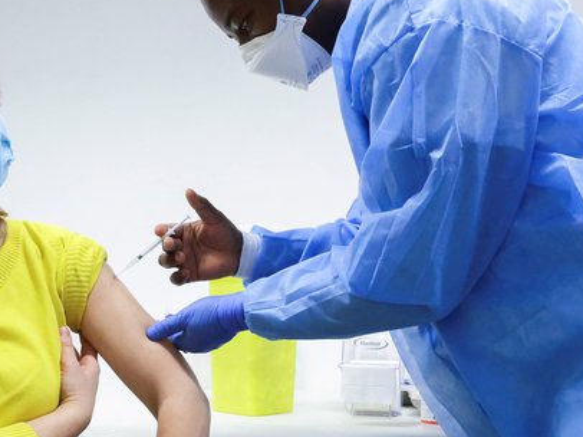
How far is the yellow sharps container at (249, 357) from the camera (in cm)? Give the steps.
Opposite edges: (239, 278), (241, 416)
Physical size ≈ 32.3 cm
Size in the image = sqrt((241 - 239)^2 + (416 - 278)^2) = 138 px
Focal length ≈ 790 px
Depth = focal length * physical size / size in the image = 790 * 32.3 / 138 = 184.9 cm
